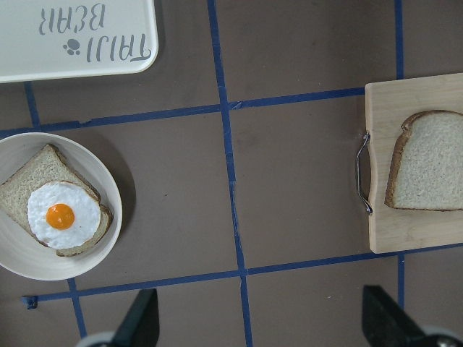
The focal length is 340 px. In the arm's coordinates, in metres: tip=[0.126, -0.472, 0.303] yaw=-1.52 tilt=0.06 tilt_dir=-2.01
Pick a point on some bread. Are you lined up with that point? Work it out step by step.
Bread: at (425, 181)
Where the gripper would land: (231, 185)
Gap right in the image ≈ 0.259 m
Gap up in the image ≈ 0.002 m
Image right, in the arm's axes = (cos(yaw), sin(yaw)) = (cos(-1.52), sin(-1.52)) = (0.051, -0.999)
Image up, in the arm's axes = (-sin(yaw), cos(yaw)) = (0.999, 0.051)
Move = gap right * image right + gap up * image up = 0.259 * (0.051, -0.999) + 0.002 * (0.999, 0.051) = (0.015, -0.259) m
Goal = tip + move = (0.126, -0.472) + (0.015, -0.259) = (0.141, -0.731) m
Distance to move = sqrt(0.015^2 + (-0.259)^2) = 0.259 m
Lined up (within 0.02 m)? 0.259 >= 0.02, so no
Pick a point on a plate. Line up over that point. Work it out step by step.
Plate: at (24, 256)
Where the gripper would land: (231, 185)
Gap right in the image ≈ -0.287 m
Gap up in the image ≈ -0.091 m
Image right, in the arm's axes = (cos(yaw), sin(yaw)) = (cos(-1.52), sin(-1.52)) = (0.051, -0.999)
Image up, in the arm's axes = (-sin(yaw), cos(yaw)) = (0.999, 0.051)
Move = gap right * image right + gap up * image up = -0.287 * (0.051, -0.999) + (-0.091) * (0.999, 0.051) = (-0.106, 0.282) m
Goal = tip + move = (0.126, -0.472) + (-0.106, 0.282) = (0.020, -0.190) m
Distance to move = sqrt((-0.106)^2 + 0.282^2) = 0.301 m
Lined up already (within 0.02 m)? 0.301 >= 0.02, so no
